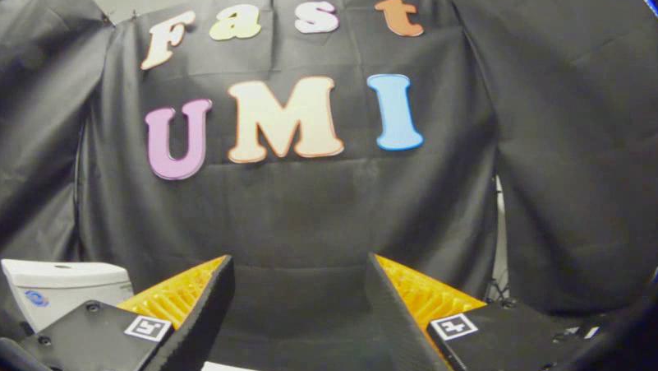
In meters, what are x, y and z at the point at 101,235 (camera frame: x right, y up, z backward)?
(-0.853, -0.258, -0.740)

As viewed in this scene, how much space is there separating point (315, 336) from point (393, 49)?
1175 mm

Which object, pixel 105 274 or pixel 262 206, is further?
pixel 262 206

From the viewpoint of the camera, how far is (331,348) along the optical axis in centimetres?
76.6

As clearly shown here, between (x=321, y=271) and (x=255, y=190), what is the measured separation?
1.158ft

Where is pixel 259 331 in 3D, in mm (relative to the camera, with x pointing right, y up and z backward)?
(-220, -583, -771)

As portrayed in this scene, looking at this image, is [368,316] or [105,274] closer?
[105,274]

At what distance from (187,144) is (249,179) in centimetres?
28.0

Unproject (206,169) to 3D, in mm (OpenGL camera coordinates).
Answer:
(-405, 55, -827)

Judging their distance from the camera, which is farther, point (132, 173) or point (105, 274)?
point (132, 173)

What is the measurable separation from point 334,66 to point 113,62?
1.060m

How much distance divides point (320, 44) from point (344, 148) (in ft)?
1.498

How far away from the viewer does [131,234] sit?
0.798m

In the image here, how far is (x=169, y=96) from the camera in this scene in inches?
33.39

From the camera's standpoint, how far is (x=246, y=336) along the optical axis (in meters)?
0.770

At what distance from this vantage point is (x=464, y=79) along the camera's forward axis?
32.52 inches

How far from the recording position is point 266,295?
0.783m

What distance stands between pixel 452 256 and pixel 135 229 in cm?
112.5

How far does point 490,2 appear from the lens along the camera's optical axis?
2.302 ft

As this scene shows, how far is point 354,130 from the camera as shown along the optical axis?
2.674 feet

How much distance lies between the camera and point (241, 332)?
0.771 meters
